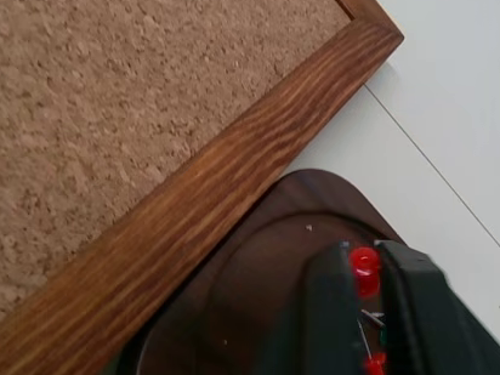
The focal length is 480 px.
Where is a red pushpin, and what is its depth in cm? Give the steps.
Pixel: (363, 257)
Opposite edges: (361, 247), (374, 296)
Size in the image = sqrt((374 - 361)^2 + (296 - 247)^2) = 51 px
Real size ≈ 1.0 cm
Depth = focal length * real size / size in the image = 480 * 1.0 / 51 = 9.4 cm
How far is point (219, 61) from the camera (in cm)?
13.0
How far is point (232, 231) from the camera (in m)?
0.12
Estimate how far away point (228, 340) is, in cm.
11.1
